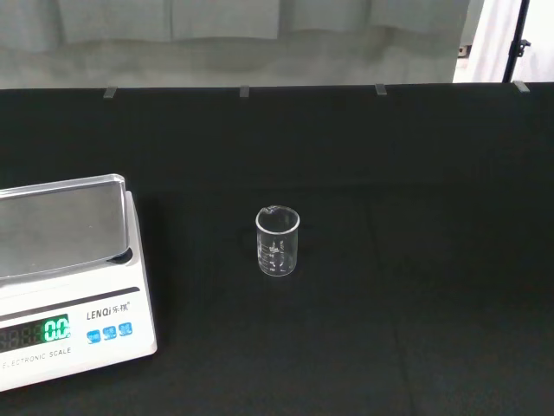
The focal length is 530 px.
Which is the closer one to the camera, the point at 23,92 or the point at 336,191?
the point at 336,191

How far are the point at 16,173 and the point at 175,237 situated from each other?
300 millimetres

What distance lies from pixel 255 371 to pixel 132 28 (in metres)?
0.93

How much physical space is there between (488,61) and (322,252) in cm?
106.5

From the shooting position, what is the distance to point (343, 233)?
2.403 feet

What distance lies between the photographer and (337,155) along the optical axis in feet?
2.88

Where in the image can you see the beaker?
[279,242]

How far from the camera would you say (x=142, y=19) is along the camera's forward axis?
1.20m

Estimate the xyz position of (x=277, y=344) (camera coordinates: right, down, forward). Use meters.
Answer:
(-0.002, 0.152, 0.594)

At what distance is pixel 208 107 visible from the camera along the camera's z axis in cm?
99.2

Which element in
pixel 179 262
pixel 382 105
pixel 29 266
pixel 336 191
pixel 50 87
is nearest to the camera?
pixel 29 266

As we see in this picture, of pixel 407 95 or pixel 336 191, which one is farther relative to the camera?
pixel 407 95

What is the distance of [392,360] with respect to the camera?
581mm

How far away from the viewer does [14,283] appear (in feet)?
1.87

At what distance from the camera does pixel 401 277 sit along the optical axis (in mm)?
672

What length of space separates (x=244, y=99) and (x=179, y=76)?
36.4 cm

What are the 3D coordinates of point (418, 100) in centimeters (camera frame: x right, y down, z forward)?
(26.6, -20.9, 101.8)

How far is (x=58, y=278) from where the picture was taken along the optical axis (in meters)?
0.58
